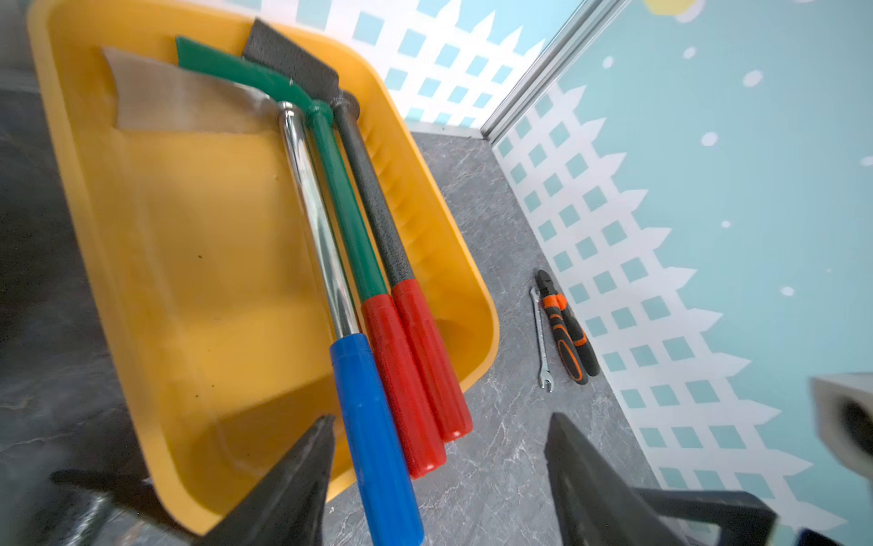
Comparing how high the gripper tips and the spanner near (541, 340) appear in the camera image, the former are lower.
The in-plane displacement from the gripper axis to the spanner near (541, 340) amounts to 14 centimeters right and 19 centimeters down.
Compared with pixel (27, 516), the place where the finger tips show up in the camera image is higher.
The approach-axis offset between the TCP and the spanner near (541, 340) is 27 centimeters.
